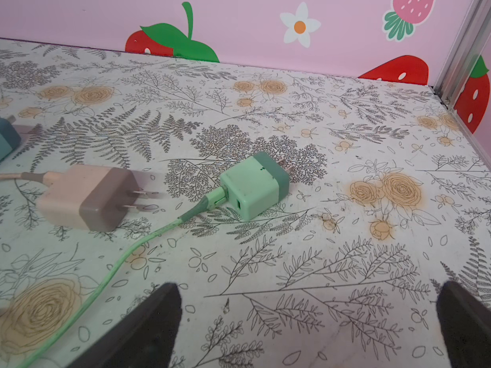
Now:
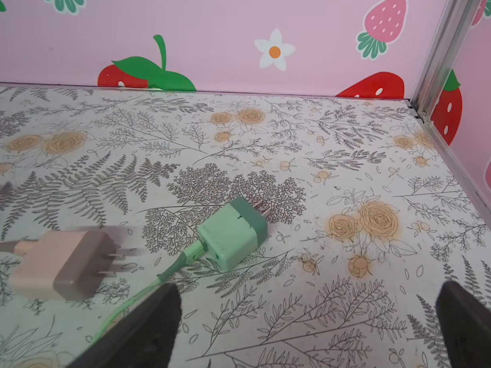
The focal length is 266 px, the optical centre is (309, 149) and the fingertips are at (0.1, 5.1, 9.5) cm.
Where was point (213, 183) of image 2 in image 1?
[234, 142]
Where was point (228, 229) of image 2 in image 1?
[251, 178]
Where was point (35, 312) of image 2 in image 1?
[60, 238]
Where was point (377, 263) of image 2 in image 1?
[399, 228]
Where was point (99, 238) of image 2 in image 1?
[124, 175]
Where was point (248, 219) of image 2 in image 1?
[271, 171]
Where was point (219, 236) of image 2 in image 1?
[242, 183]
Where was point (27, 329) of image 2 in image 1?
[51, 252]
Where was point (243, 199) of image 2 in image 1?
[266, 153]
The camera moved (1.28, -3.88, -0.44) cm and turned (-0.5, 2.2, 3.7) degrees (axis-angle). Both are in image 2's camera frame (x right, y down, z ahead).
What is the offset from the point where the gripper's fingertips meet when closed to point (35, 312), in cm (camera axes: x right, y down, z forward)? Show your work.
Match in image 1: (60, 238)
Lens distortion: small, but non-square pixels can throw off triangulation
Depth by eye ≈ 19.2 cm
Right of the camera ≈ -19.8 cm
Down from the camera ≈ 11.1 cm
From the fingertips = (right, down, depth) - fingertips = (-19.8, 11.1, 19.2) - (0.1, 5.1, 9.5) = (-19.9, 6.0, 9.7) cm
Between the fingers? no
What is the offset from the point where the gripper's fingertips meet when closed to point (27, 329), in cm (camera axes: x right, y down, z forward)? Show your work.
Match in image 1: (51, 252)
Lens distortion: small, but non-square pixels can throw off triangulation
Depth by eye ≈ 18.4 cm
Right of the camera ≈ -19.5 cm
Down from the camera ≈ 11.7 cm
From the fingertips = (right, down, depth) - fingertips = (-19.5, 11.7, 18.4) - (0.1, 5.1, 9.5) = (-19.6, 6.6, 8.9) cm
Between the fingers? no
